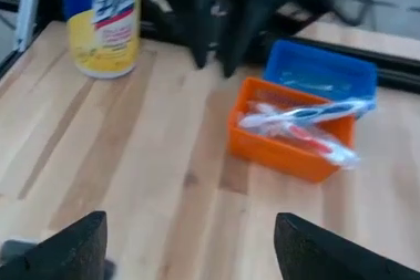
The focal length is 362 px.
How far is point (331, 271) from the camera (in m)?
0.08
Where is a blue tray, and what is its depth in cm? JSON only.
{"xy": [323, 69], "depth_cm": 56.7}
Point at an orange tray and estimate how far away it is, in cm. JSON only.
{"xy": [292, 140], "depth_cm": 45.3}
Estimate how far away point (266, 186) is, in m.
0.46
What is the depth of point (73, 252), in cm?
7.7
